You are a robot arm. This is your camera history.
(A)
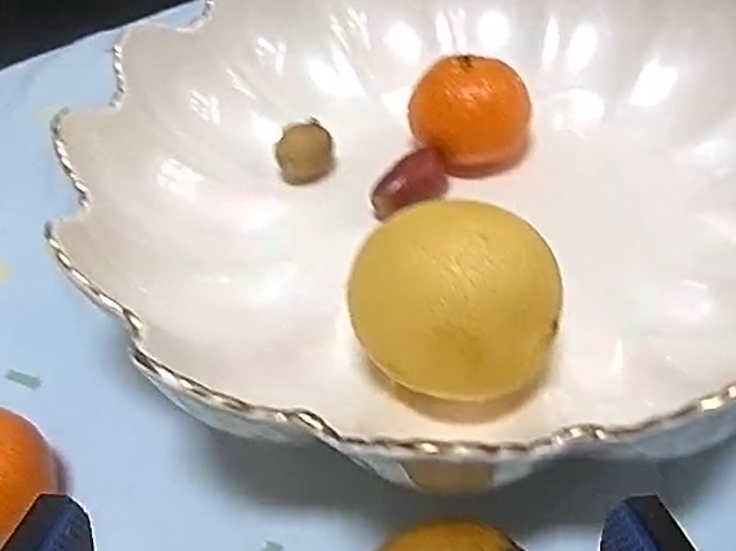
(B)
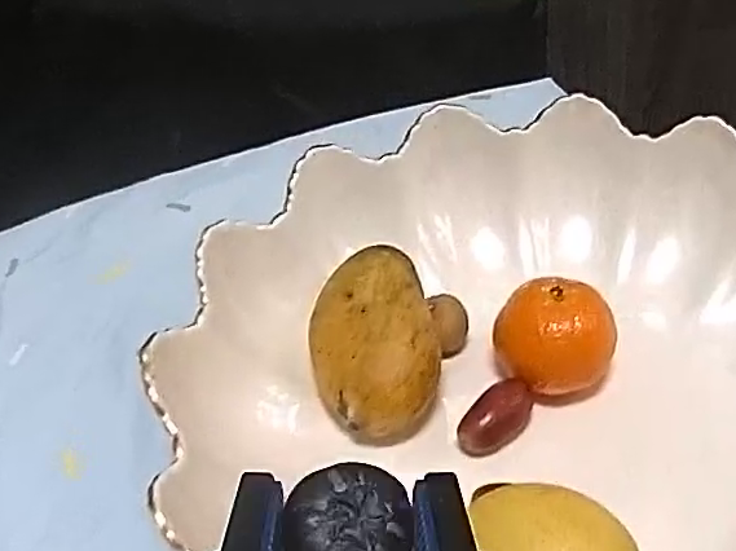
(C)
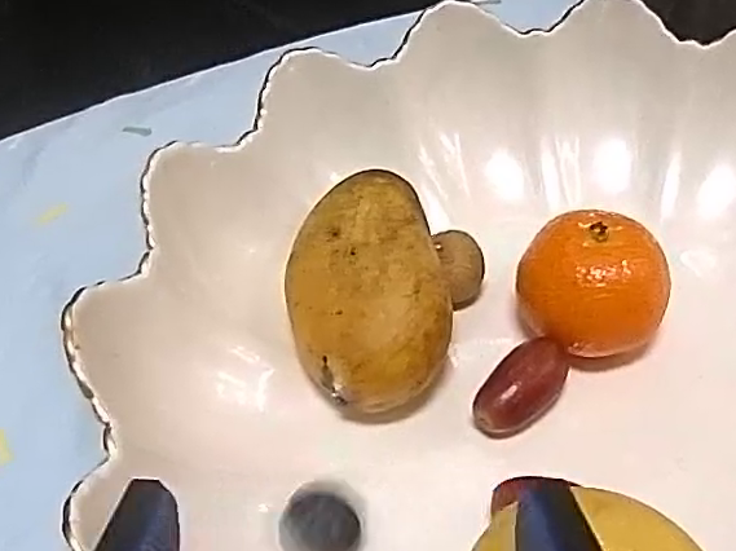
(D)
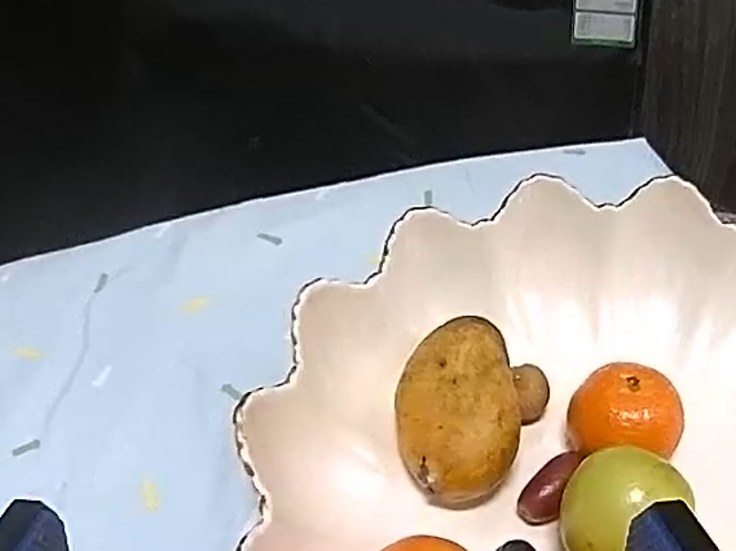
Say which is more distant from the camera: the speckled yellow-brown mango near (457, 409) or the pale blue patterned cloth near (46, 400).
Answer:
I think the pale blue patterned cloth.
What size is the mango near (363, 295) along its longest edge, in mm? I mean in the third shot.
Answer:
I'd guess 75 millimetres.
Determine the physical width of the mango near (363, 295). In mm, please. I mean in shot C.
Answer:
About 48 millimetres across.
